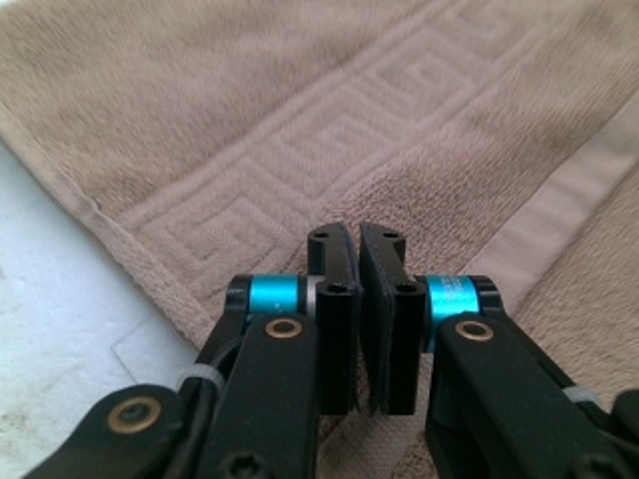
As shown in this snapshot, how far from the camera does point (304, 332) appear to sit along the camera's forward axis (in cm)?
7.0

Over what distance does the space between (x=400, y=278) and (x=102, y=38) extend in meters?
0.149

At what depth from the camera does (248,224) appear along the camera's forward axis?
13.3 cm

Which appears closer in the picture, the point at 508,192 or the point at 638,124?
the point at 508,192

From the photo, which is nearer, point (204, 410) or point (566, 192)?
point (204, 410)

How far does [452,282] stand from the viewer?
8.3 cm

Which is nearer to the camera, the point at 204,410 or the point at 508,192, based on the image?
the point at 204,410

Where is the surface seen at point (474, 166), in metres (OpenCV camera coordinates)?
(0.049, -0.023, 0.139)

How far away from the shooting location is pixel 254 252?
118 mm

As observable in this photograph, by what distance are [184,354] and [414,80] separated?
129mm

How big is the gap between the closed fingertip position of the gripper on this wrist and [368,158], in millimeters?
44

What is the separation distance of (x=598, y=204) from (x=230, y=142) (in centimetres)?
12.0

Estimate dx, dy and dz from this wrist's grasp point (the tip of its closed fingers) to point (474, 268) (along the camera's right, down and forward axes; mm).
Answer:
(33, 1, 2)

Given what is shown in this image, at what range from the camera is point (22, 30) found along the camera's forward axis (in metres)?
0.149

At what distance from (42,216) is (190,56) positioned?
0.079 meters

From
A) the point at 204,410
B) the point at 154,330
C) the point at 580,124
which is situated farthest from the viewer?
the point at 580,124

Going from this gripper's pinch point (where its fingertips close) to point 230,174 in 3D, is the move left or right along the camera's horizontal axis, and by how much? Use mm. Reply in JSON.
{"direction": "left", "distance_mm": 37}

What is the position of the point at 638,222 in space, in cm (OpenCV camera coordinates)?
(9.6, -0.5, 13.3)

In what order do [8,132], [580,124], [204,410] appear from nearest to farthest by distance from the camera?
[204,410], [8,132], [580,124]

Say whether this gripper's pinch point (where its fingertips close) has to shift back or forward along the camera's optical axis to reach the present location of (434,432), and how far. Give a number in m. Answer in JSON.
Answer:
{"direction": "back", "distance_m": 0.037}

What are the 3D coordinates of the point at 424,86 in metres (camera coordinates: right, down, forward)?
(0.040, -0.058, 0.166)

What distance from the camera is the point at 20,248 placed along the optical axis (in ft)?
0.417

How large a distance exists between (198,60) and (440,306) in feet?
0.435

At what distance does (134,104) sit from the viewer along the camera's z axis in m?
0.147

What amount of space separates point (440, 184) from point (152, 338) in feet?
0.309

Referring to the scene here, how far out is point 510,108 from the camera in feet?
0.529

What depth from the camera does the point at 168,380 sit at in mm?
109
